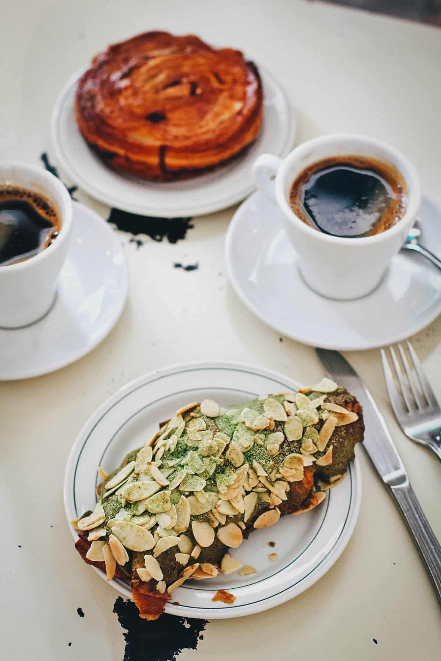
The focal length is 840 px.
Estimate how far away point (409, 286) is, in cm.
49.4
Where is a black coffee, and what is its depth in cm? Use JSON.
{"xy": [349, 196], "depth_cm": 48.4}
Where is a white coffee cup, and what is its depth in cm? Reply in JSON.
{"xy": [328, 250], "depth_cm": 45.3}
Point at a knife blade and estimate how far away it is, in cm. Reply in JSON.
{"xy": [371, 414], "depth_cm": 45.1}
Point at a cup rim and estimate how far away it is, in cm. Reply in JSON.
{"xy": [350, 240], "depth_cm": 44.6}
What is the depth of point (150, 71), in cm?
55.3
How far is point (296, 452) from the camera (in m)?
0.41
